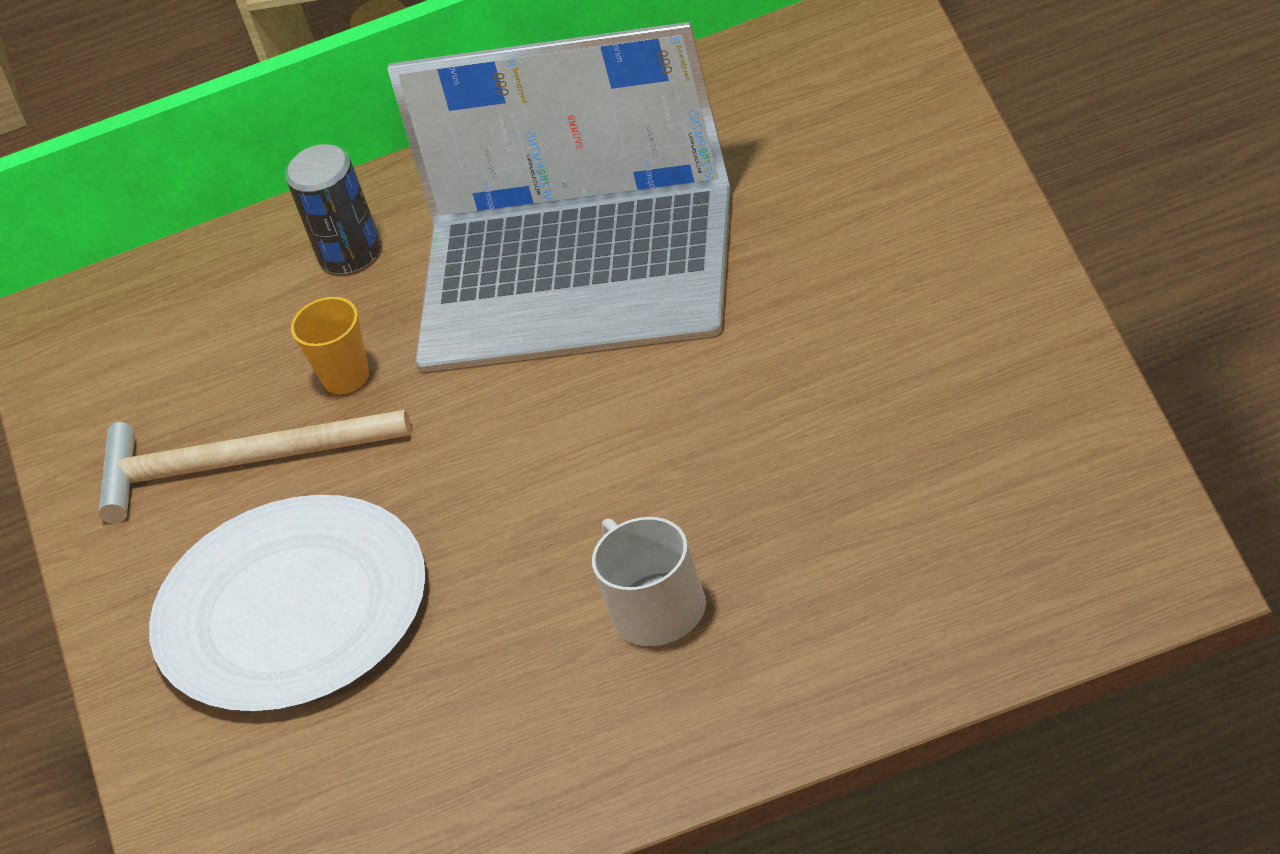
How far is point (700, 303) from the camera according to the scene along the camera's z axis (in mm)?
4446

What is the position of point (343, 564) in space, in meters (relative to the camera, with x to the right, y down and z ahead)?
(-0.276, 0.128, 4.325)

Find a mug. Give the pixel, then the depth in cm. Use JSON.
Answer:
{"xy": [648, 580], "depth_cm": 421.9}

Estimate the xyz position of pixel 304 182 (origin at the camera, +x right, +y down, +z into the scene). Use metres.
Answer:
(-0.327, -0.238, 4.534)

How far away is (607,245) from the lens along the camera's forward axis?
4.532 m

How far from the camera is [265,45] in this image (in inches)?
219.20

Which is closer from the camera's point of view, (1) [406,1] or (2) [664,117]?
(2) [664,117]

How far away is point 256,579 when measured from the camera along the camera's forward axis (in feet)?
14.231

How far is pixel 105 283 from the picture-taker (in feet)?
15.382

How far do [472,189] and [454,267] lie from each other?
0.083 metres

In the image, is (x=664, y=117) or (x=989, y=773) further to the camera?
(x=989, y=773)

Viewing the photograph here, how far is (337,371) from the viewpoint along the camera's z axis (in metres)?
4.464

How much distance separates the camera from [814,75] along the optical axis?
4656 millimetres

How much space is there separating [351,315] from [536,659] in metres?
0.464

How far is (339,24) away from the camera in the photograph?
633.4 centimetres

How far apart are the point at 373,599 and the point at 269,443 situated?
235 mm

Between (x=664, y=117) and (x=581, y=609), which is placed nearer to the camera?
(x=581, y=609)

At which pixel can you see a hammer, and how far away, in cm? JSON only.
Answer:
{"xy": [229, 453], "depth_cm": 444.0}

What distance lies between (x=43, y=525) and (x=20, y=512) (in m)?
1.359
